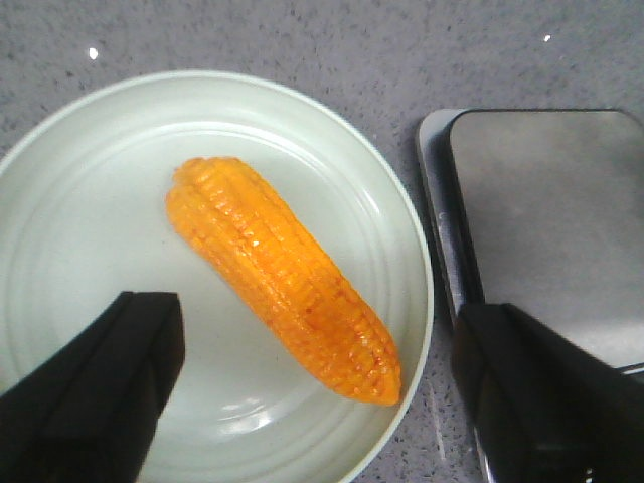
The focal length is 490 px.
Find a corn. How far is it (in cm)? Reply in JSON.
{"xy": [283, 277], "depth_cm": 20.6}
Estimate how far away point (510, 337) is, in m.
0.095
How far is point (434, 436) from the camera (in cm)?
24.7
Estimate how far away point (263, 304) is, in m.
0.210
